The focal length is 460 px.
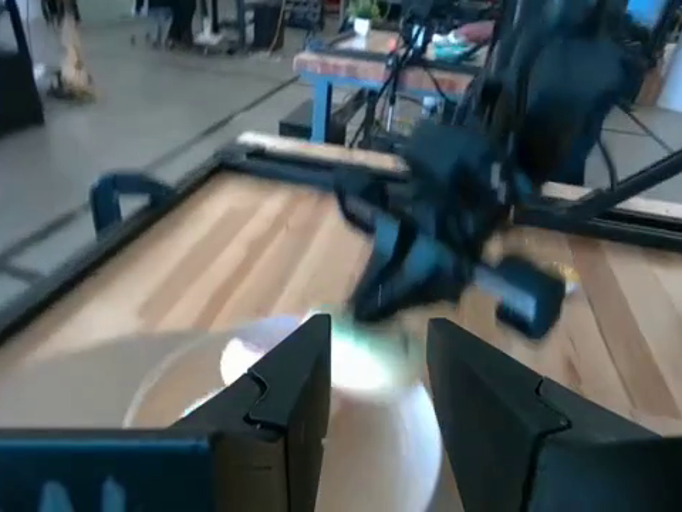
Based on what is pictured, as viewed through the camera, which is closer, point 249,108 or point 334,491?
point 334,491

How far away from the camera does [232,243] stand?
542 millimetres

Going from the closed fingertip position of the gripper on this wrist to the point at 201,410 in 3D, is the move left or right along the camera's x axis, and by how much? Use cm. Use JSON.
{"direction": "left", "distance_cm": 3.1}

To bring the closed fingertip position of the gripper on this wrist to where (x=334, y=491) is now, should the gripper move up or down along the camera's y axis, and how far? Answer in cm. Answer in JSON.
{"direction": "down", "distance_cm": 12.5}

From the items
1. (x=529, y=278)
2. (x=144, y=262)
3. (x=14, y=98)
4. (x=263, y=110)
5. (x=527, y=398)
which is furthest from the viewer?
(x=263, y=110)

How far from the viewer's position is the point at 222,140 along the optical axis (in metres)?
3.58

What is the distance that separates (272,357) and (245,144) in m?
0.75

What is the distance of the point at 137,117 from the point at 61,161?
1.02 metres

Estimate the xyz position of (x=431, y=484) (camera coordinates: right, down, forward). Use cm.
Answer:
(5.4, 13.7, 27.2)

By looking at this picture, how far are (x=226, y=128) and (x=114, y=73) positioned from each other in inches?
85.43

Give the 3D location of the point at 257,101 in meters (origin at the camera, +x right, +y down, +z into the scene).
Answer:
(-0.813, -1.511, 4.539)

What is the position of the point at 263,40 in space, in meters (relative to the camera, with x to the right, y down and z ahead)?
(-0.929, -2.588, 5.559)

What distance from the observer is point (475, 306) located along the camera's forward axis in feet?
1.55

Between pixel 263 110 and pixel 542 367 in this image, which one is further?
pixel 263 110

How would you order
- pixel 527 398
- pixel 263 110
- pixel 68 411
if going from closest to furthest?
pixel 527 398, pixel 68 411, pixel 263 110

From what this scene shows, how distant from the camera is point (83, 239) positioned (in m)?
2.25

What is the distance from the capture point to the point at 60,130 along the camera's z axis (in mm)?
3519

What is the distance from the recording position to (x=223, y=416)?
6.1cm

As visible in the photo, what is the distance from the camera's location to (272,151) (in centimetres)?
76.6

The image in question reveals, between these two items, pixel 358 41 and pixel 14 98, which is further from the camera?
pixel 14 98

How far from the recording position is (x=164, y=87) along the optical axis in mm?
4761

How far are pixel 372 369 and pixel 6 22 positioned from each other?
5.26 m

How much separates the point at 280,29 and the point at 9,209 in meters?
4.05

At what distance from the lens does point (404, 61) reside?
170.2 centimetres

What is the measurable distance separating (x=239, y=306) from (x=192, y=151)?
3148mm

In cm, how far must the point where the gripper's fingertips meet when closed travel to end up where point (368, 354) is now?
18.4

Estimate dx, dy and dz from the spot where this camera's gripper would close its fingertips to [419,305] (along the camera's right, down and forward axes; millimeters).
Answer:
(42, 13, 203)
